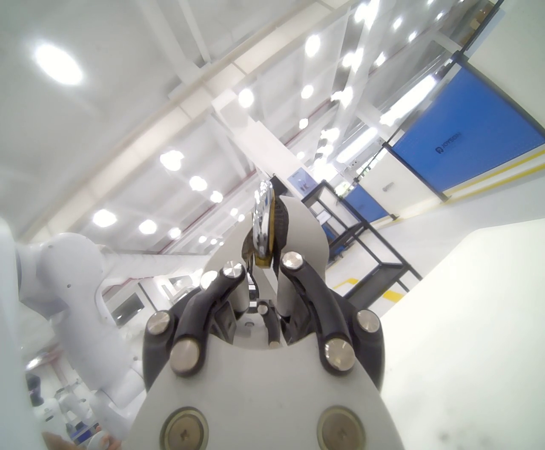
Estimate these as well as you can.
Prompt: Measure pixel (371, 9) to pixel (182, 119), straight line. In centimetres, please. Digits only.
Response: 375.9

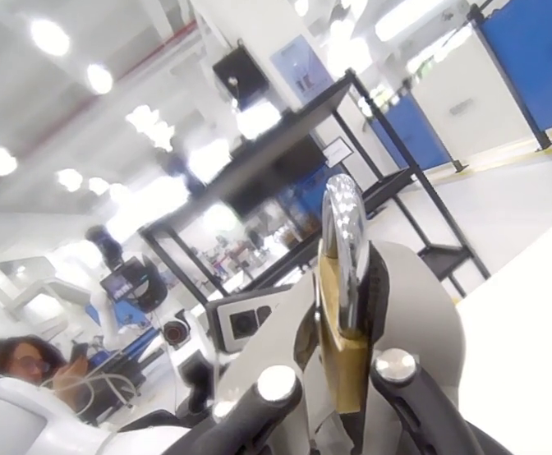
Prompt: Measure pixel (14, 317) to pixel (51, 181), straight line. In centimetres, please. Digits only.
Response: 183.5

